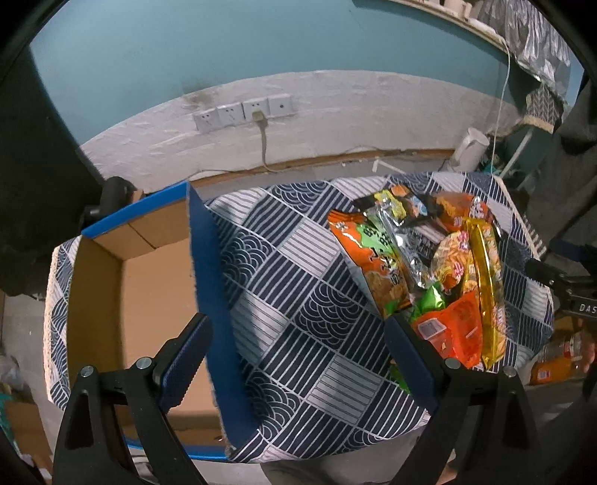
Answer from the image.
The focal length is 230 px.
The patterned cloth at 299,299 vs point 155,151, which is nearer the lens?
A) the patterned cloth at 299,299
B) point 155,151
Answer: A) the patterned cloth at 299,299
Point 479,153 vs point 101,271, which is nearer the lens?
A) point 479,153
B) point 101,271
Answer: B) point 101,271
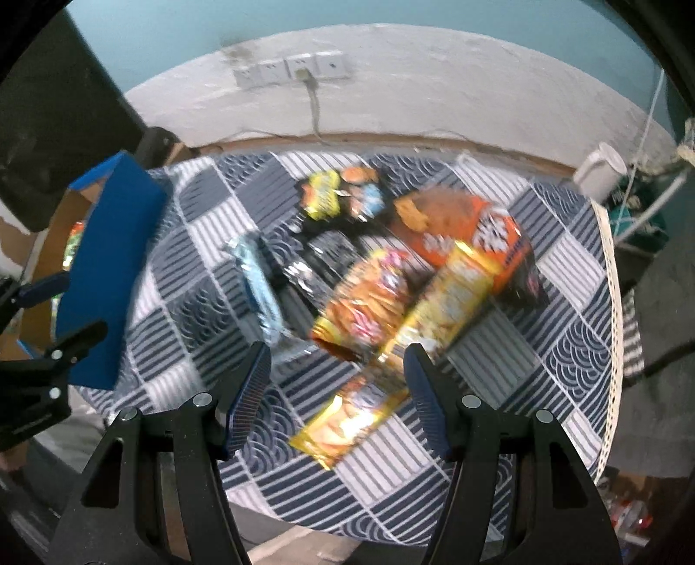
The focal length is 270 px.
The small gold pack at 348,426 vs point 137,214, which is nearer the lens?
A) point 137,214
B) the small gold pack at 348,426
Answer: B) the small gold pack at 348,426
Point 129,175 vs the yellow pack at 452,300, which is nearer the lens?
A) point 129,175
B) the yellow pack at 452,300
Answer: B) the yellow pack at 452,300
